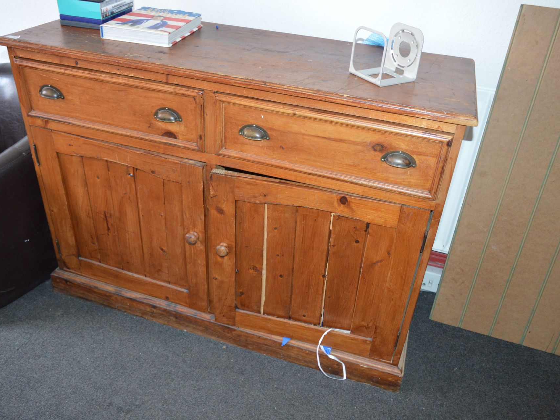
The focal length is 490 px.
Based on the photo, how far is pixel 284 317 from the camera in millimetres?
1583

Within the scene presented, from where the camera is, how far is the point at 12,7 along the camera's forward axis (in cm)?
196

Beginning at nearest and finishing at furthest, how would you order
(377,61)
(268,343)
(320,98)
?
(320,98) → (377,61) → (268,343)

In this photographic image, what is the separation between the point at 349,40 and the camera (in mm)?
1602

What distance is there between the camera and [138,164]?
1.44 metres

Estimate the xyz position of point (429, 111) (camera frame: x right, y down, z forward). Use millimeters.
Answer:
(334, -219, 1096)

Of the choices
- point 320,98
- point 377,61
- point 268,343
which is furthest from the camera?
point 268,343

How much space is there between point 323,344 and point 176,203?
25.4 inches

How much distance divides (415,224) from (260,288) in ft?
1.77

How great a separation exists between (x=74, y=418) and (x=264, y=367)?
589 millimetres

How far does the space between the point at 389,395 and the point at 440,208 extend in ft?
2.23

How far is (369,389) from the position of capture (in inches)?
61.8

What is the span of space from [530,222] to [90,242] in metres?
1.46

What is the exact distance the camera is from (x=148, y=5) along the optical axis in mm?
1743

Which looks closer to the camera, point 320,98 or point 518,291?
point 320,98

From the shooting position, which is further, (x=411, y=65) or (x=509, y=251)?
(x=509, y=251)

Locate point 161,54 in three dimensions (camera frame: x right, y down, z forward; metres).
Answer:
(-0.32, -0.42, 1.33)

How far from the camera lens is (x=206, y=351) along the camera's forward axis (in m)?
1.66

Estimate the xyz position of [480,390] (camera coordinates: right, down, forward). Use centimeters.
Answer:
(64, 58, 158)

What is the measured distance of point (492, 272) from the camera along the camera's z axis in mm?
1667

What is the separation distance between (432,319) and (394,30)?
1.09 metres

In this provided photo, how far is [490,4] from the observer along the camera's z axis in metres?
1.44

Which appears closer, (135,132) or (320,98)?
(320,98)
